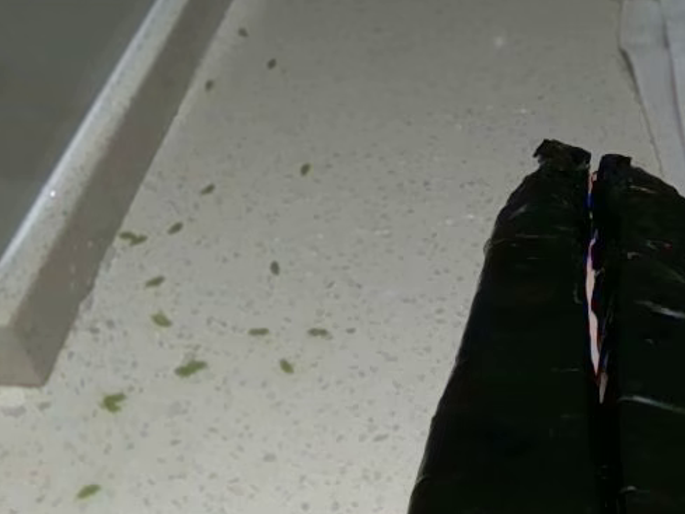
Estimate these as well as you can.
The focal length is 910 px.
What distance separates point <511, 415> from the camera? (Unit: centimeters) 9 centimeters
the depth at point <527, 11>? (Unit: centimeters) 58 centimeters
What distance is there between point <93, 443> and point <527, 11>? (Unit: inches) 15 inches
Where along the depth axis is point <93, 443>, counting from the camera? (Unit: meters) 0.38 meters
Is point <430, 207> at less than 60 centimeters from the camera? Yes
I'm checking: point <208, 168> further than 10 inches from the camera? Yes
